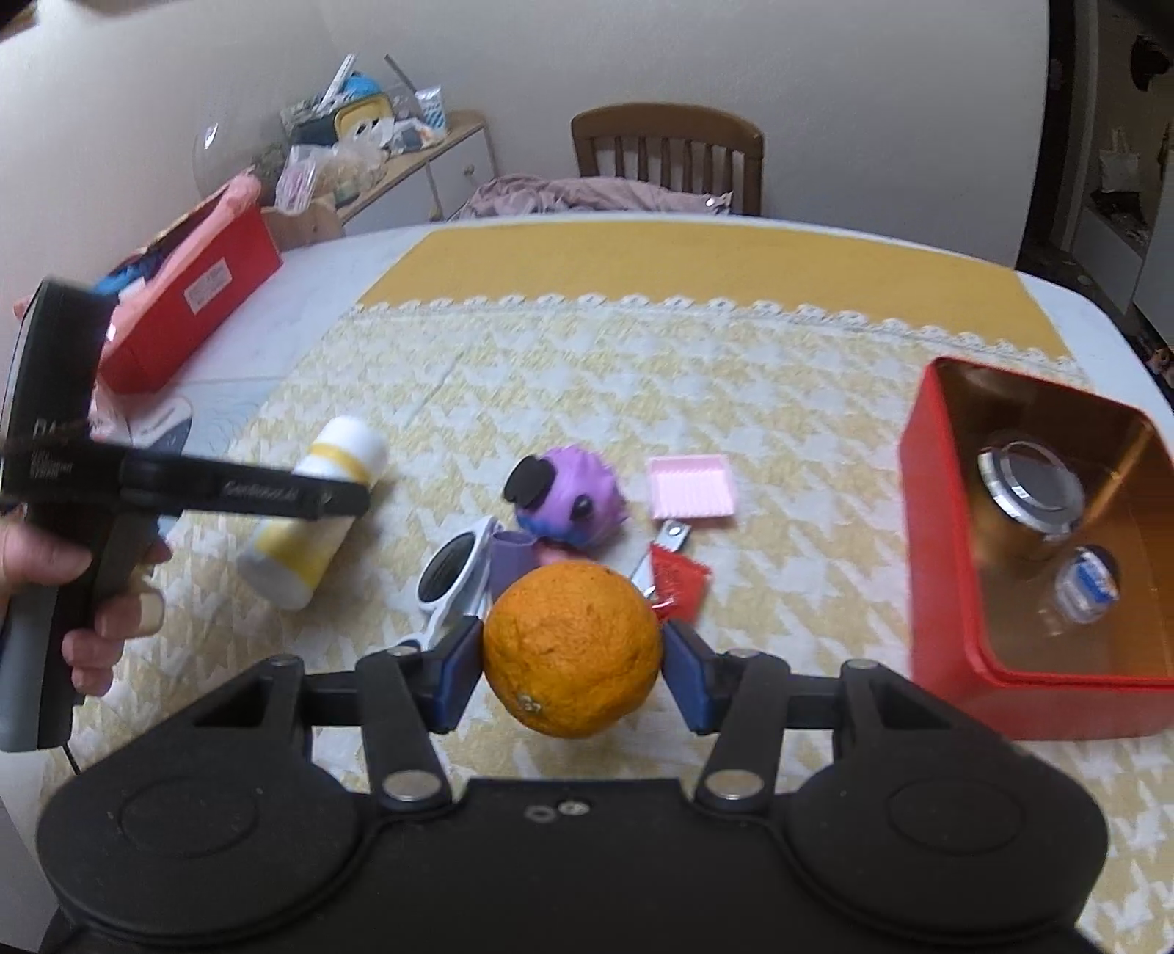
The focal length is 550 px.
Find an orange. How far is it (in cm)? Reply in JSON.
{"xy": [572, 637], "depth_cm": 12.4}
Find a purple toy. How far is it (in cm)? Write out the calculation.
Pixel: (564, 494)
Endpoints: (518, 524), (613, 472)
Span in pixels = √((613 - 518)² + (524 - 472)²) = 108 px
Physical span ≈ 4.9 cm
Depth = focal length · physical span / span in pixels = 550 · 4.9 / 108 = 25.0 cm
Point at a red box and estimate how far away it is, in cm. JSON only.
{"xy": [955, 664], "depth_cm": 15.8}
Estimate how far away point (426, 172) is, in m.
0.85
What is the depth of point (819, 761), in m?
0.19
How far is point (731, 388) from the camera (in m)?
0.34
